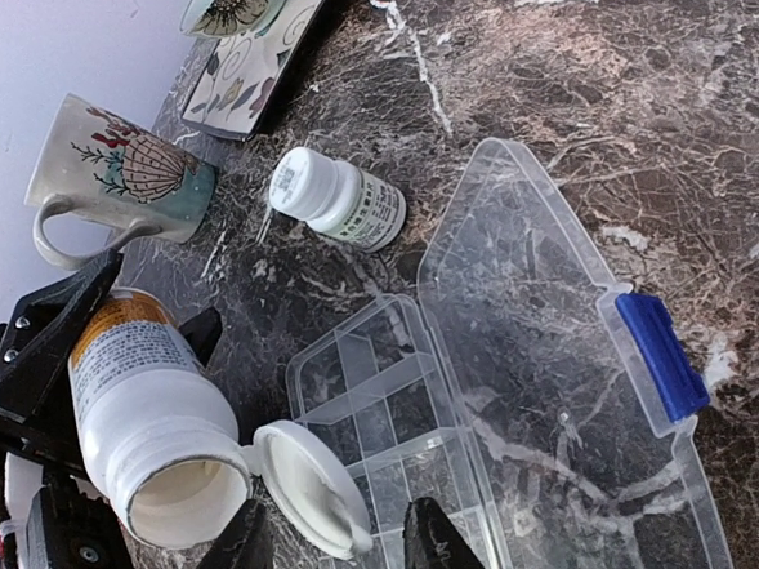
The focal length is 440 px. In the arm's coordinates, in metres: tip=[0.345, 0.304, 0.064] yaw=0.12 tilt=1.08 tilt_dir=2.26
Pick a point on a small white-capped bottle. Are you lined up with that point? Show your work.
Small white-capped bottle: pixel (344, 203)
Spot straight below the gripper: (457, 499)
Gap right in the picture ≈ -0.018 m
Gap up in the picture ≈ 0.103 m
Picture right, in the arm's axes = (cos(yaw), sin(yaw)) = (cos(0.12), sin(0.12)) = (0.993, 0.120)
Picture up, in the arm's axes = (-sin(yaw), cos(yaw)) = (-0.120, 0.993)
Move = gap right × picture right + gap up × picture up = -0.018 × (0.993, 0.120) + 0.103 × (-0.120, 0.993) = (-0.030, 0.100) m
Target = tip + move = (0.345, 0.304) + (-0.030, 0.100) = (0.315, 0.404) m
Length of the move = √((-0.030)² + 0.100²) = 0.104 m
Lined up (within 0.02 m)? 0.104 ≥ 0.02, so no
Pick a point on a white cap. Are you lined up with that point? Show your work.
White cap: pixel (304, 177)
Spot straight below the gripper: (457, 499)
Gap right in the picture ≈ -0.019 m
Gap up in the picture ≈ 0.106 m
Picture right, in the arm's axes = (cos(yaw), sin(yaw)) = (cos(0.12), sin(0.12)) = (0.993, 0.120)
Picture up, in the arm's axes = (-sin(yaw), cos(yaw)) = (-0.120, 0.993)
Move = gap right × picture right + gap up × picture up = -0.019 × (0.993, 0.120) + 0.106 × (-0.120, 0.993) = (-0.032, 0.103) m
Target = tip + move = (0.345, 0.304) + (-0.032, 0.103) = (0.313, 0.407) m
Length of the move = √((-0.032)² + 0.103²) = 0.108 m
Lined up (within 0.02 m)? 0.108 ≥ 0.02, so no
